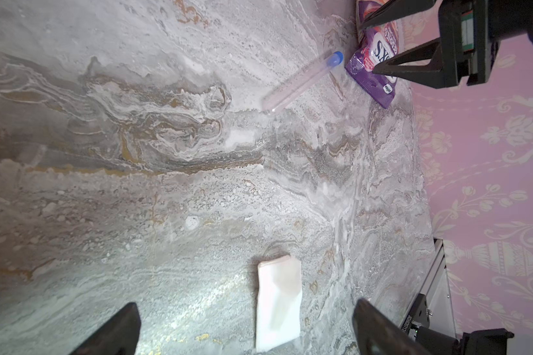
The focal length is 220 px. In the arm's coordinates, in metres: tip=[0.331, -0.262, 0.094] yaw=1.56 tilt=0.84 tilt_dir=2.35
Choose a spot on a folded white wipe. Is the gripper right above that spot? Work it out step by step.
Folded white wipe: pixel (278, 303)
Spot straight below the gripper: (179, 270)
Offset right in the image ≈ 0.094 m
Offset up in the image ≈ -0.043 m
Image right, in the arm's axes = (cos(yaw), sin(yaw)) = (cos(1.56), sin(1.56)) = (0.011, 1.000)
Image up, in the arm's axes = (-sin(yaw), cos(yaw)) = (-1.000, 0.011)
Move = offset right · image right + offset up · image up = 0.094 · (0.011, 1.000) + (-0.043) · (-1.000, 0.011) = (0.044, 0.094) m
Goal = tip + move = (0.331, -0.262) + (0.044, 0.094) = (0.375, -0.168) m
Distance to move = √(0.044² + 0.094²) = 0.104 m
Lined up (within 0.02 m)? 0.104 ≥ 0.02, so no
